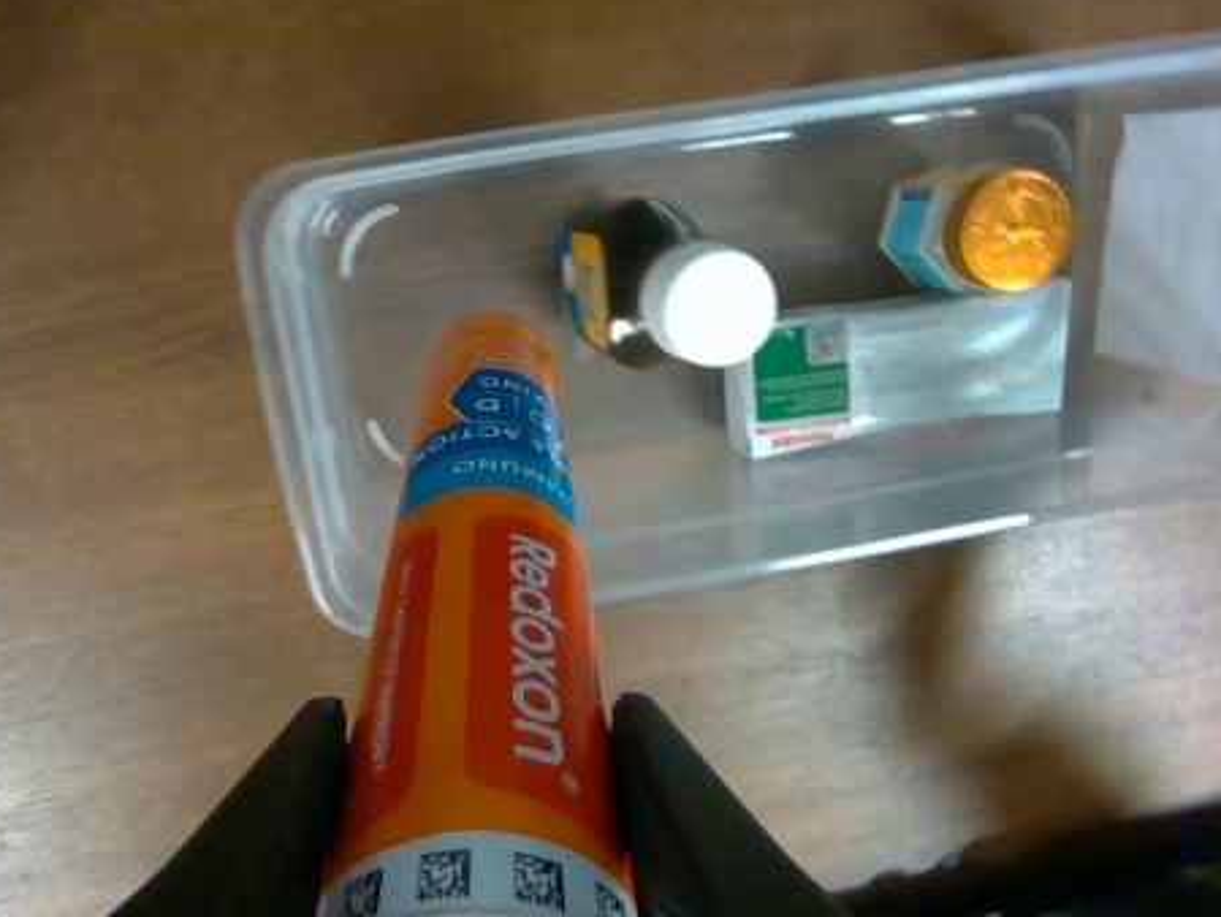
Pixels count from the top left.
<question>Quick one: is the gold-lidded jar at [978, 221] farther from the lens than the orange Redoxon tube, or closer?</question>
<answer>farther</answer>
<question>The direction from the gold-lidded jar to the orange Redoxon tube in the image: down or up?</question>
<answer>down</answer>
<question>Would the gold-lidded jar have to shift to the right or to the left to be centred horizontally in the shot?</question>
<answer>left</answer>
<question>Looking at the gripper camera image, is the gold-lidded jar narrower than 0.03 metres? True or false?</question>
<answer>false</answer>
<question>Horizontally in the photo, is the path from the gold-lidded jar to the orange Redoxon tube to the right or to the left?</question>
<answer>left</answer>
